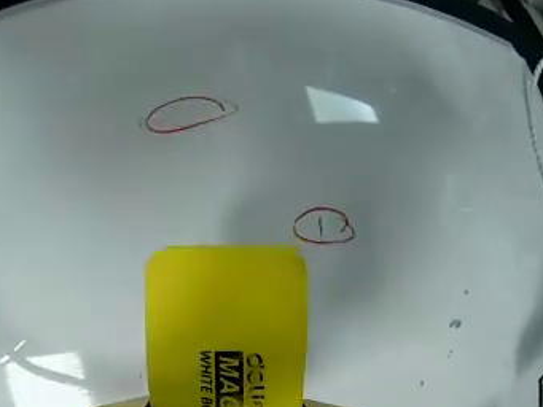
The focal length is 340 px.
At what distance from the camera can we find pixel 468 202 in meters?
0.263

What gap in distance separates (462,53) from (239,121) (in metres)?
0.295

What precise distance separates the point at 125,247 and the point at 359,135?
0.589 feet

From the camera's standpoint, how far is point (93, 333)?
0.164 metres

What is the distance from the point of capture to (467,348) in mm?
231

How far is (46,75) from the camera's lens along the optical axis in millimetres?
193

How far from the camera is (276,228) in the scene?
20.8 cm

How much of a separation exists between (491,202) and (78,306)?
0.347 meters

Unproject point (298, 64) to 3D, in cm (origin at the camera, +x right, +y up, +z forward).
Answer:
(2.3, 10.8, 24.5)

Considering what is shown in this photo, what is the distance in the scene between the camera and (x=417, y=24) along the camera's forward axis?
0.307 m

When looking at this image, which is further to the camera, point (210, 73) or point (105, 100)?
point (210, 73)

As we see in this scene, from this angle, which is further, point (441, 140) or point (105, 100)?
point (441, 140)

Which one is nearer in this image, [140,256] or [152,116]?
[140,256]

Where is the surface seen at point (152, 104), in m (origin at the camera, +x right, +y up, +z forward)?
(-0.076, 0.068, 0.207)

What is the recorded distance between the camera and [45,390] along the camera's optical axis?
0.475 feet

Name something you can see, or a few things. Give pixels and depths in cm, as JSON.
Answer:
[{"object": "yellow eraser", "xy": [226, 385], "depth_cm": 8.0}]

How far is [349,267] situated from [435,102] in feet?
0.606

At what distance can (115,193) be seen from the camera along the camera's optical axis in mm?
187
